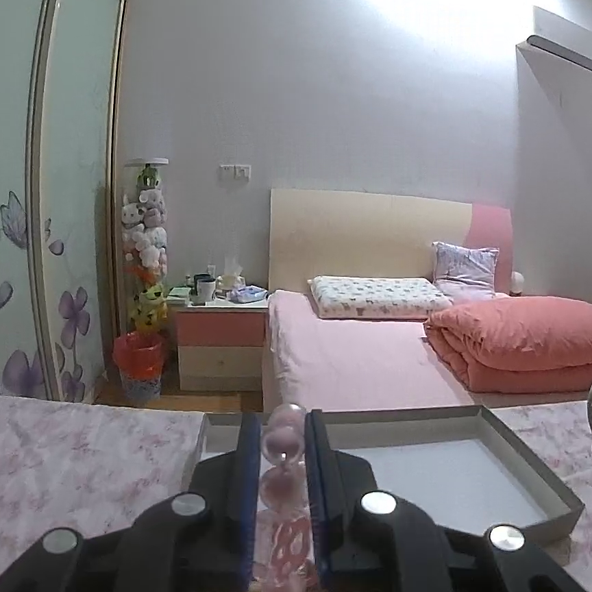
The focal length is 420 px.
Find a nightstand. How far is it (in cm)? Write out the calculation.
Position in the image: (221, 336)
Edge pixels: (218, 299), (218, 390)
Size in the image = 390 - 299 = 91 px
True size: about 46.9 cm
Depth = focal length * true size / size in the image = 420 * 46.9 / 91 = 216.5 cm
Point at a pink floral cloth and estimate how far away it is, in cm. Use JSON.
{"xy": [23, 478], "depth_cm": 33.6}
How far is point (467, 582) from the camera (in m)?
0.061
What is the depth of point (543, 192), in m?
2.299
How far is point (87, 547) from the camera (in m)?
0.063
